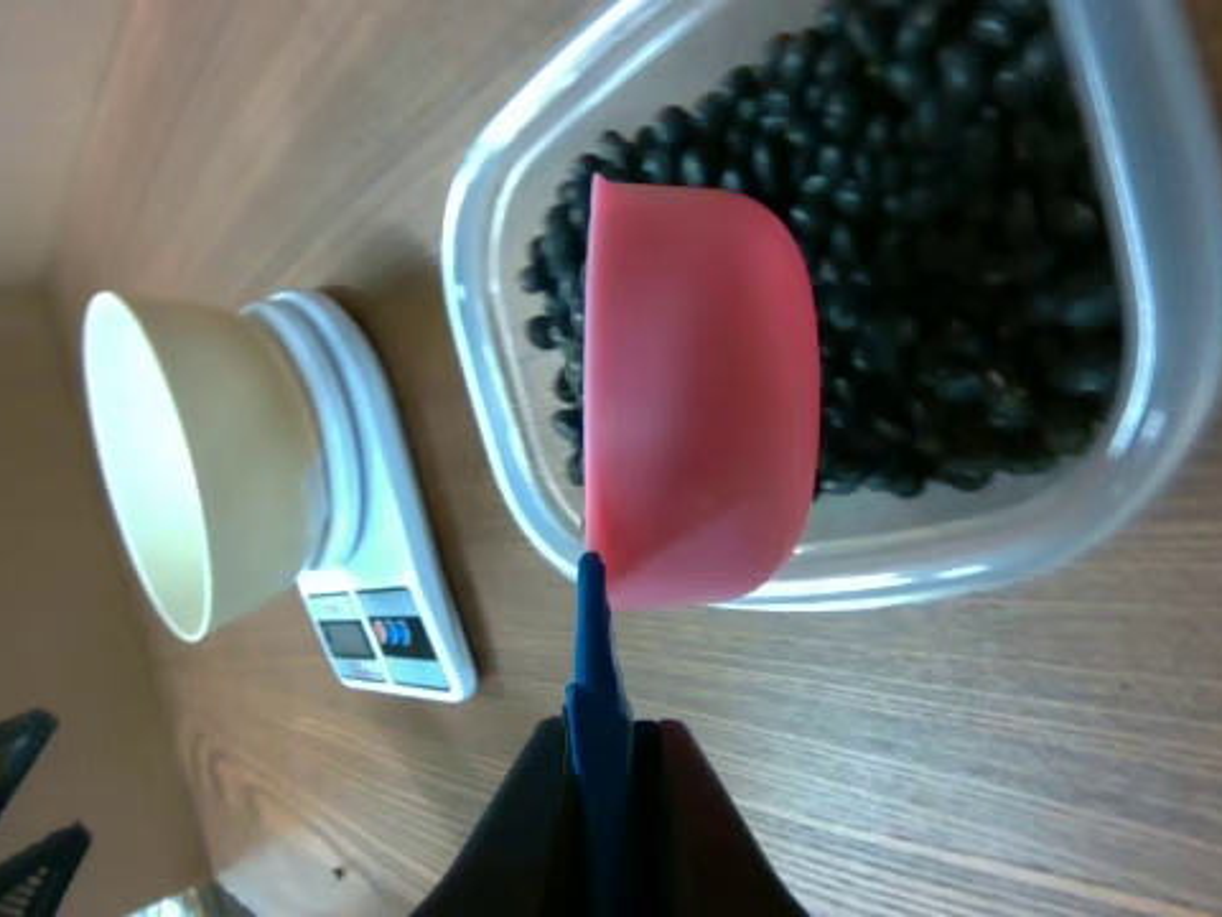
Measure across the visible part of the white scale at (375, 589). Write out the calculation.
True size ≈ 21.5 cm
Edges: (285, 291), (406, 693)
Size in pixels = √((406 − 285)² + (693 − 291)²) = 420 px
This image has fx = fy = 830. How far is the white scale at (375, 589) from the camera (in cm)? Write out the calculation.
Depth = focal length × true size / size in pixels = 830 × 21.5 / 420 = 42.5 cm
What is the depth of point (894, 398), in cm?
16.3
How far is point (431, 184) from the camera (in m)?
0.342
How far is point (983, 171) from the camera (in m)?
0.141
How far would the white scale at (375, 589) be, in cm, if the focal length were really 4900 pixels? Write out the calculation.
Depth = focal length × true size / size in pixels = 4900 × 21.5 / 420 = 250.8 cm
